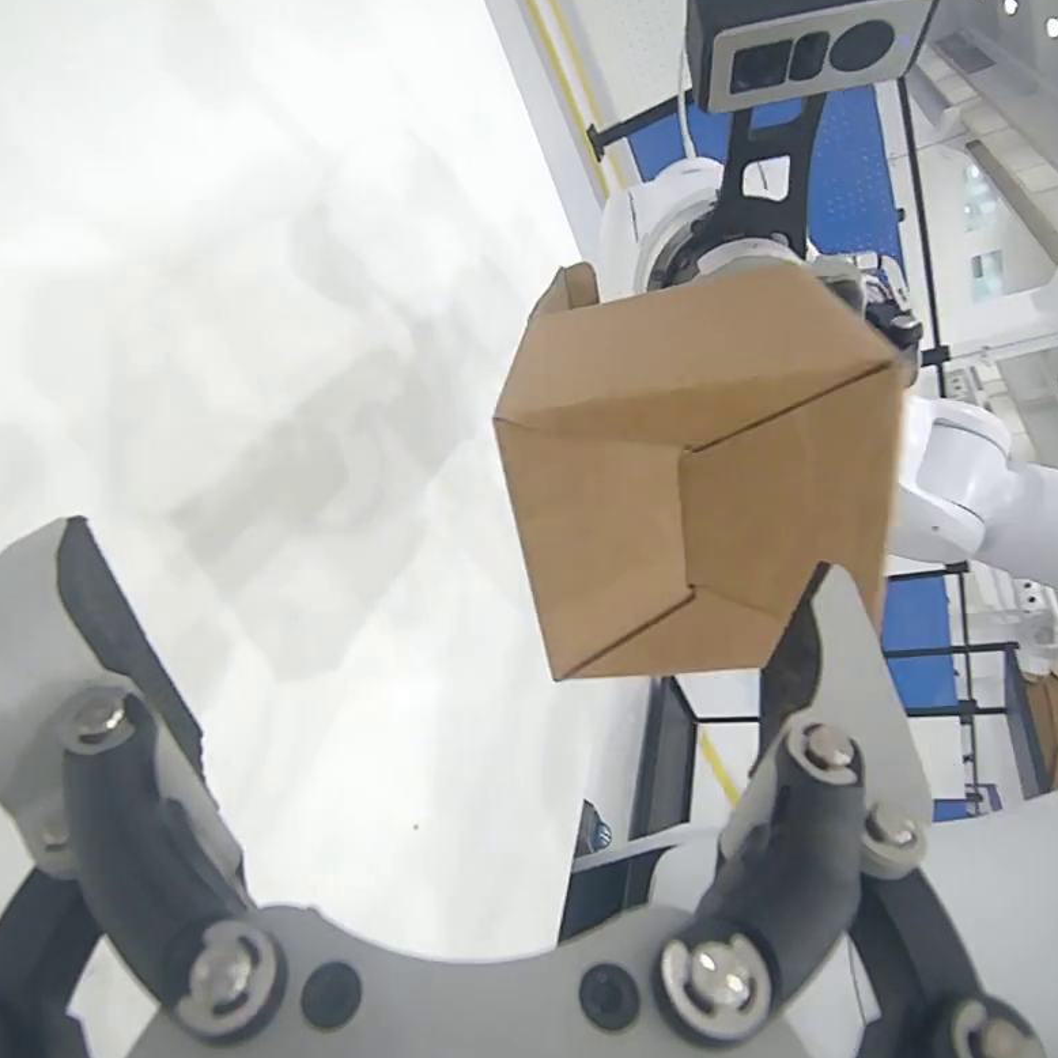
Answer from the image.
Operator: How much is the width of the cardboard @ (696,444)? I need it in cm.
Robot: 8.1 cm.
